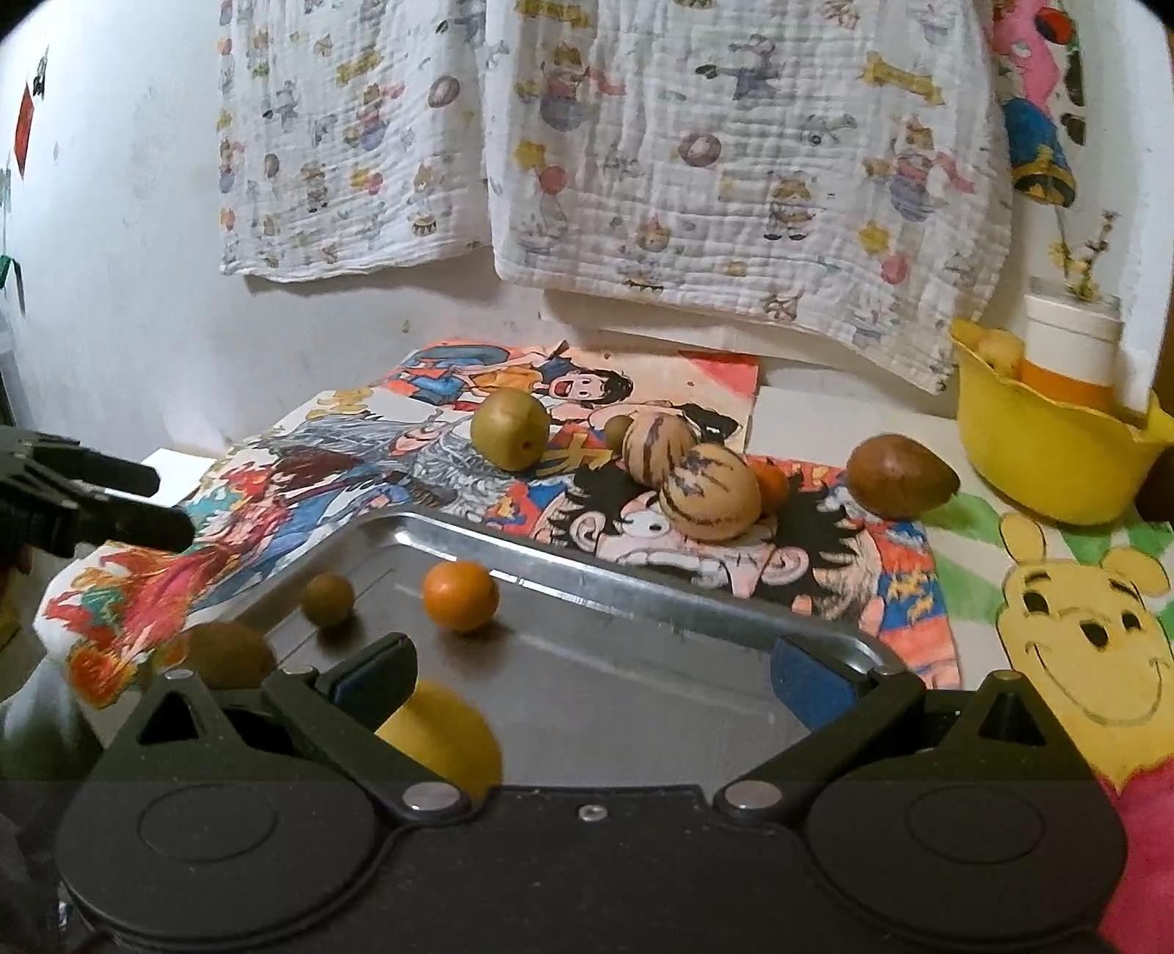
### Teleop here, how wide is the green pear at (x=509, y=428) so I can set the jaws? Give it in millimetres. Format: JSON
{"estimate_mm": 53}

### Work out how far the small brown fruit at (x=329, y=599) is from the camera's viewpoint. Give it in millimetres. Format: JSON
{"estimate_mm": 238}

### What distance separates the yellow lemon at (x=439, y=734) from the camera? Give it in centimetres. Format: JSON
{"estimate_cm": 14.3}

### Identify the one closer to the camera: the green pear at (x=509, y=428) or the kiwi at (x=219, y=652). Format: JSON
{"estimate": "kiwi"}

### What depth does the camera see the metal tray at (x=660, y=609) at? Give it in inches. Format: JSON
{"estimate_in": 9.8}

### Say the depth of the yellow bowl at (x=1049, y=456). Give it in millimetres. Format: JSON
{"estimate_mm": 265}

